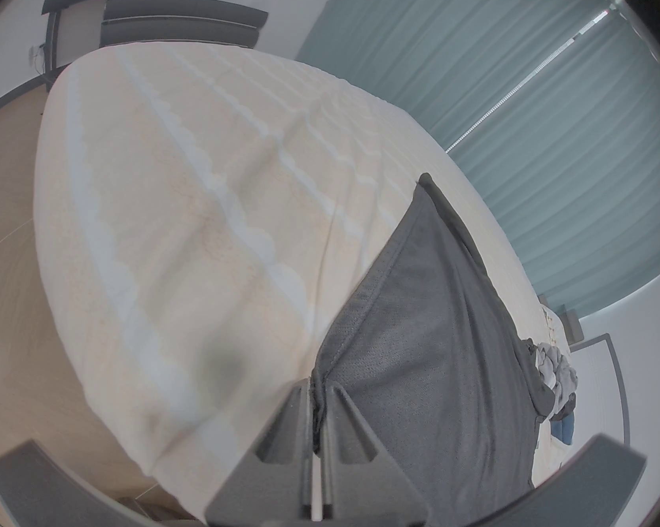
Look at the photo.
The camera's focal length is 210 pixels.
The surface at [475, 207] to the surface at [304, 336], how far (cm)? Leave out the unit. 76.3
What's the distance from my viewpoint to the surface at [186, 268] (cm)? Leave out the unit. 8.5
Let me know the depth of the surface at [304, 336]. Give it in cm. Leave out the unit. 10.2
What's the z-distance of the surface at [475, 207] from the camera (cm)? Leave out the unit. 61.7
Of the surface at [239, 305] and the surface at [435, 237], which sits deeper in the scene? surface at [435, 237]
